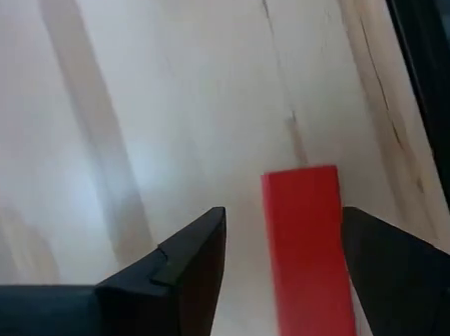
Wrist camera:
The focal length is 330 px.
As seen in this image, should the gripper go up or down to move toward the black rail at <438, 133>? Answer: Up
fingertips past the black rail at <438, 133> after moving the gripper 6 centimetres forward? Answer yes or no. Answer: Yes
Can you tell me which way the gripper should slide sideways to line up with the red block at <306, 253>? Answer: Right
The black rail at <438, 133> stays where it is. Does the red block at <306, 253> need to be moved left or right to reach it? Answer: Right
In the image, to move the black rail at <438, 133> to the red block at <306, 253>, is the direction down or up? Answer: Down
